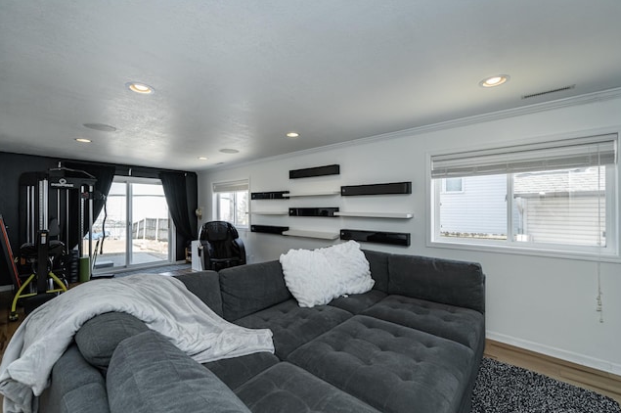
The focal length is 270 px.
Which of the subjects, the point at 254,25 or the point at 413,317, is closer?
the point at 254,25

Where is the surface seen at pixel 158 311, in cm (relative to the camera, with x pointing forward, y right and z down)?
(148, -83, 58)

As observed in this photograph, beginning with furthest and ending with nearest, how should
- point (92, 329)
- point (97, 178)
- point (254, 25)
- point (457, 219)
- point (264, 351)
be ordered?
point (97, 178), point (457, 219), point (264, 351), point (254, 25), point (92, 329)

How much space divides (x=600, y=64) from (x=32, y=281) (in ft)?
21.8

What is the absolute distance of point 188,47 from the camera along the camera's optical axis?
148 cm

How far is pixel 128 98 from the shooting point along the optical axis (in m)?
2.16

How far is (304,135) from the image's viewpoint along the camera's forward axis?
10.9 ft

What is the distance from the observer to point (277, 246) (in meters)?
4.76

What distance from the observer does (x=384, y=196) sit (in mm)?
3362

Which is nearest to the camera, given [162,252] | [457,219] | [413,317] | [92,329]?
[92,329]

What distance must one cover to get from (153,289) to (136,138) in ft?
8.11

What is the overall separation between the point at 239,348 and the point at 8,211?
5429mm

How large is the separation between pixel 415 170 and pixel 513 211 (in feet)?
3.37

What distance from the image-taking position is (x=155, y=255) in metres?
6.22

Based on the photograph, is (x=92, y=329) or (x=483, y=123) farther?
(x=483, y=123)

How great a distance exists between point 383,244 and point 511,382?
1.69 m

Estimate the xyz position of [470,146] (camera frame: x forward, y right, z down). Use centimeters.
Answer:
(273, 163, -61)

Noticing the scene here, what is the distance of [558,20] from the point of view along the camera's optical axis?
1292mm

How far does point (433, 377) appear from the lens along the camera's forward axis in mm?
1311

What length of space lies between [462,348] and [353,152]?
8.60 feet

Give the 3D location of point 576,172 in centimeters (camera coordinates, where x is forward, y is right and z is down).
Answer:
(232, 230, -29)

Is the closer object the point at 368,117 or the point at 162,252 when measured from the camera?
the point at 368,117

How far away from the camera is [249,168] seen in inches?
205
